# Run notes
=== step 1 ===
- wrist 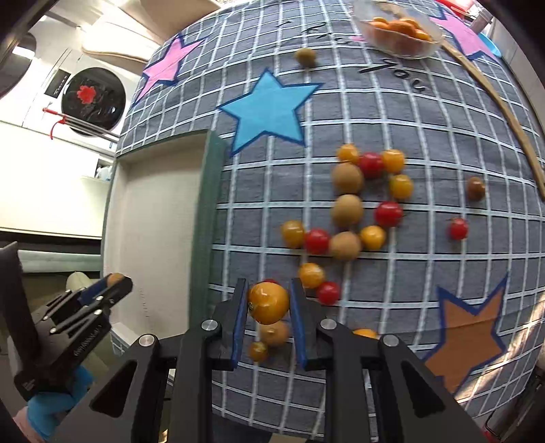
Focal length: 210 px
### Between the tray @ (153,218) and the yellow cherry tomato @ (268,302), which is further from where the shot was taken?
the tray

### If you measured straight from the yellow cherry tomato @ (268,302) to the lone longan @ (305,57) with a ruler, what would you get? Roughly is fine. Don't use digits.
two hundred fifty-two millimetres

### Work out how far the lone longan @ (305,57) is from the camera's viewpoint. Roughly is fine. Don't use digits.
one hundred seventy-five millimetres

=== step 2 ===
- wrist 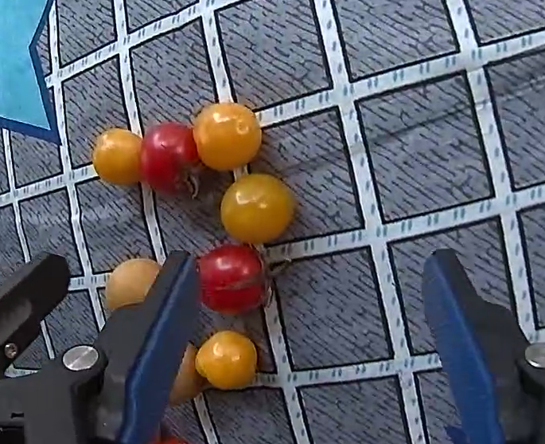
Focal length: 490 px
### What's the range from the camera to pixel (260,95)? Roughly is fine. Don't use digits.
one hundred forty-nine millimetres

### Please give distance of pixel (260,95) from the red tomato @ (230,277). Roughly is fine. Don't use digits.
fifty-seven millimetres

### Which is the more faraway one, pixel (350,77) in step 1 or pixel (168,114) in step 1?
pixel (168,114) in step 1

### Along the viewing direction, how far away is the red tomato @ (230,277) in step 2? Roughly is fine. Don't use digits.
one hundred forty-three millimetres

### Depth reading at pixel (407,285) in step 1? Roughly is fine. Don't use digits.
one hundred forty-five millimetres

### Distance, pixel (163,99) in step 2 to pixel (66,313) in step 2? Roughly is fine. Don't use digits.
one hundred three millimetres

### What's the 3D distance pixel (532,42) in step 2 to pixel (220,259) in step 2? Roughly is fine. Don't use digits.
one hundred ten millimetres

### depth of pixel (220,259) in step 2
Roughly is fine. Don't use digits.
one hundred forty-five millimetres

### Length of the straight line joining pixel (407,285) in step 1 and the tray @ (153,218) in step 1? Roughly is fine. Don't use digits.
two hundred ninety-six millimetres

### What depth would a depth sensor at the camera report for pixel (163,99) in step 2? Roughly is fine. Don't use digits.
one hundred sixty-three millimetres

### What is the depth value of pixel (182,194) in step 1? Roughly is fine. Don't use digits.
two hundred thirty-three millimetres

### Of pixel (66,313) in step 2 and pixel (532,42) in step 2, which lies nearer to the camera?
pixel (532,42) in step 2

